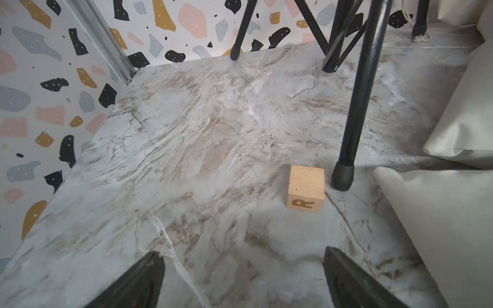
Input: Where do I need to move, side to side and up and down, to be pointing at the block located at <307, 177> in inches? Format: JSON Count left and down as positive.
Output: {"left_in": -2.2, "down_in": -0.2}
Input: What does the arm have to do, in the gripper's frame, to bring its fingertips to the stand leg located at <343, 174> in inches? Format: JSON Positive means left and down and forward.
Output: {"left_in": -3.6, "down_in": -0.2, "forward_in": 2.8}
Input: What's the along-axis gap between the gripper tips and the block located at <307, 177> in inches? Format: JSON
Output: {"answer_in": 2.7}
